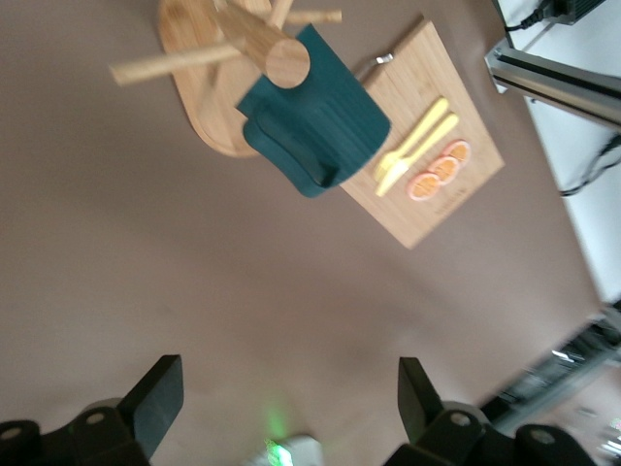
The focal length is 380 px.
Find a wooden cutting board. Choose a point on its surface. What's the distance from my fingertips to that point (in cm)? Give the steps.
Where the fingertips would meet: at (289, 379), depth ≈ 16.4 cm
Wooden cutting board: at (404, 86), depth ≈ 53.2 cm
Forward = object depth − fingertip depth = 53.2 − 16.4 = 36.8 cm
Right of the fingertips ≈ 13.9 cm
Down from the fingertips ≈ -27.6 cm
Distance = √(forward² + right² + down²) = √(36.8² + 13.9² + (-27.6)²) = 48.1 cm
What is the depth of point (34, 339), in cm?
57.9
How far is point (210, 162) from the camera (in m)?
0.514
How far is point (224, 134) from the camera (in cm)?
49.0
